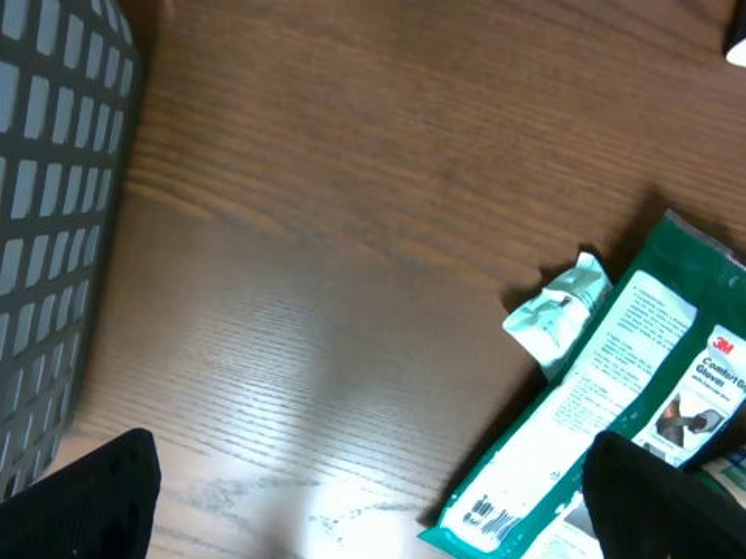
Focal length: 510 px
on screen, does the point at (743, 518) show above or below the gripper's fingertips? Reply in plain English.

In the picture, the point at (743, 518) is below the gripper's fingertips.

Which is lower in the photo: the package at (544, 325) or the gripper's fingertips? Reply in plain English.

In the photo, the gripper's fingertips appear lower than the package at (544, 325).

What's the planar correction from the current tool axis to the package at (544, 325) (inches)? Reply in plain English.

Move the gripper 5.0 inches to the right and 4.5 inches down.

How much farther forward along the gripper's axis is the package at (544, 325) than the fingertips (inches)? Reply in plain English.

Still 9.3 inches.

